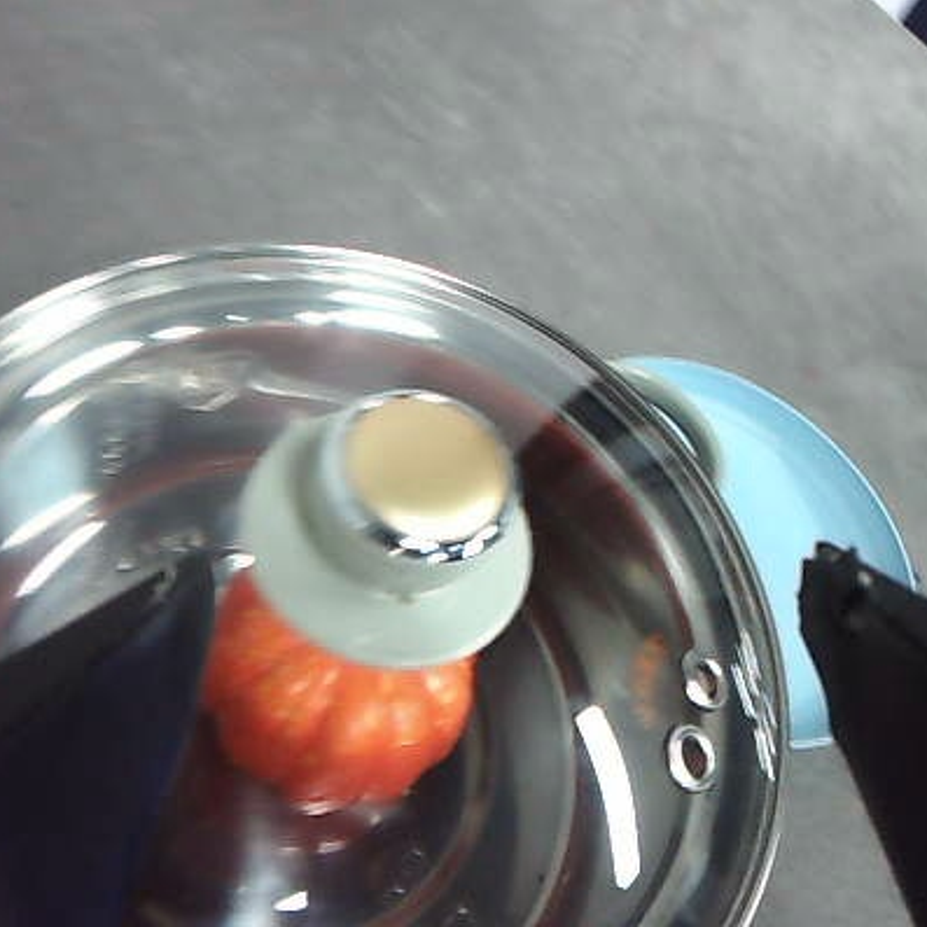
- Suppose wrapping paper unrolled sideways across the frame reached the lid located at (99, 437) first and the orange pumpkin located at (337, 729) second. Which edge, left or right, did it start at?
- left
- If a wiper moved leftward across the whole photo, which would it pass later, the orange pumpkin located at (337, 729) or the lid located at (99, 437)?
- the lid
